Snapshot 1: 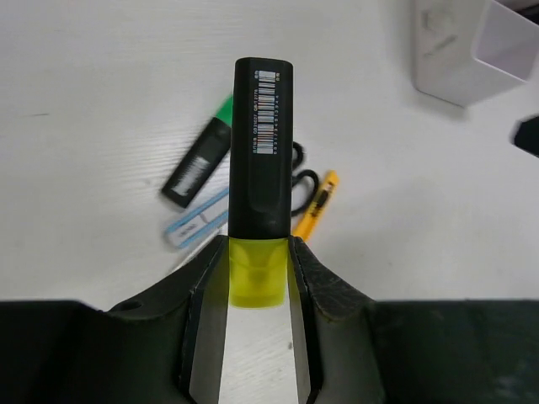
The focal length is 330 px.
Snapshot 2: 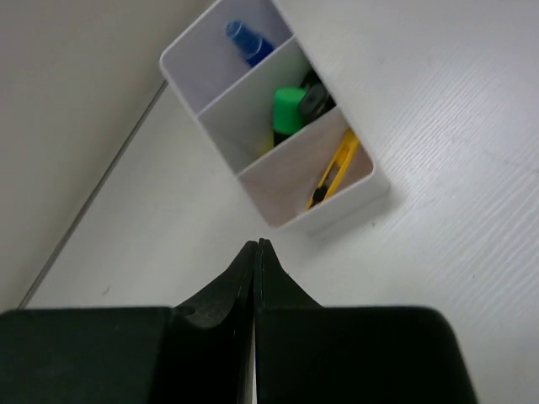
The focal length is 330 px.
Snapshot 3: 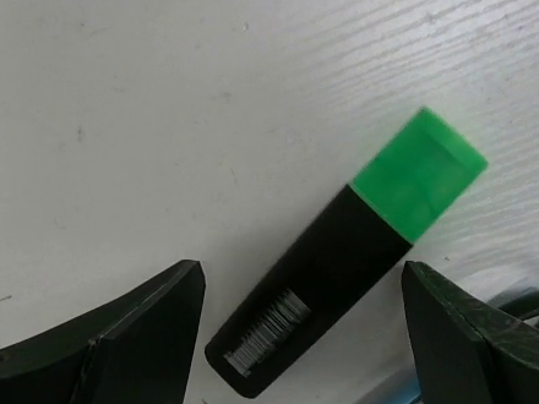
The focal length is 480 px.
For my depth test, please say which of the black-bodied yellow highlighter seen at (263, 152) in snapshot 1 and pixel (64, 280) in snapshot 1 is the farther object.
Pixel (64, 280) in snapshot 1 is the more distant one.
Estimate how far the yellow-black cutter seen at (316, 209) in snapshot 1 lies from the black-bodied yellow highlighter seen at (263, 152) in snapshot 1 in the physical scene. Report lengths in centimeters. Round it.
I'd say 17 cm.
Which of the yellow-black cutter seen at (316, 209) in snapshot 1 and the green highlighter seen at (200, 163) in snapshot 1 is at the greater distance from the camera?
Looks like the yellow-black cutter.
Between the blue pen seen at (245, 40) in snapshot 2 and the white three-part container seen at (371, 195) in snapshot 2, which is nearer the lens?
the blue pen
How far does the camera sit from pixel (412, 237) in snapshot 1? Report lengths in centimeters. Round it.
Its depth is about 34 cm.
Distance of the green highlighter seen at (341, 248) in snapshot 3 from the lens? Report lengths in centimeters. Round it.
That's 14 cm.
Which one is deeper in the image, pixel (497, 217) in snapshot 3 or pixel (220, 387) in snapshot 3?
I'd go with pixel (220, 387) in snapshot 3.
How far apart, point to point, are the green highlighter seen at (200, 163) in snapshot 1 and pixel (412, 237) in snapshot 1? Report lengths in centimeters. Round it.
My estimate is 23 cm.
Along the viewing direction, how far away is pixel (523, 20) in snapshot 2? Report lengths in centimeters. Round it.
26 cm or so.
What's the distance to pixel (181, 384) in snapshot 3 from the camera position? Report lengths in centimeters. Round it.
I'd estimate 13 cm.
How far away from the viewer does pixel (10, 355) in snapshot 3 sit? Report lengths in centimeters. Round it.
Pixel (10, 355) in snapshot 3 sits about 8 cm away.
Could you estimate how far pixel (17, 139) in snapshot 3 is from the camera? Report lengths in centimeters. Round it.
Its depth is about 17 cm.
